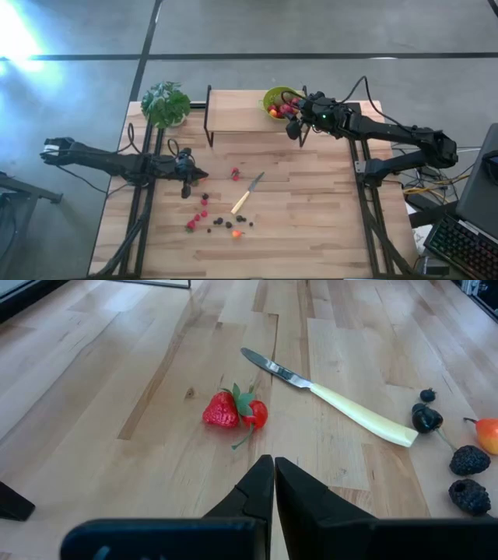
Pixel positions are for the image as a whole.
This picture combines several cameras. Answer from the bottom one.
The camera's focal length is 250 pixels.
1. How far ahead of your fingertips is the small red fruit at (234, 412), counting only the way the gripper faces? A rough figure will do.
Approximately 0.12 meters.
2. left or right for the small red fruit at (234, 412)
Looks like left.
